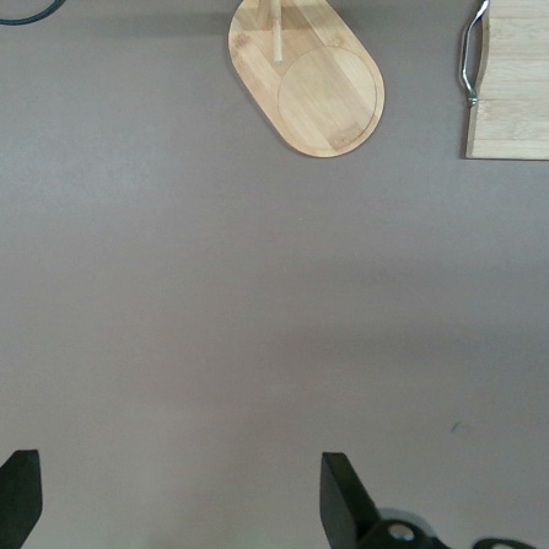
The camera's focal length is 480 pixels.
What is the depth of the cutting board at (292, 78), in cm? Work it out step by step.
Physical span: about 13.6 cm
Edge pixels: (258, 103), (354, 35)
Span in pixels = sqrt((354 - 258)^2 + (103 - 35)^2) = 118 px
Distance from the camera = focal length * physical span / span in pixels = 480 * 13.6 / 118 = 55.3 cm
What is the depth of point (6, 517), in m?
0.126
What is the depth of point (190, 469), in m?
0.682
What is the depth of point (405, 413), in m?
0.654
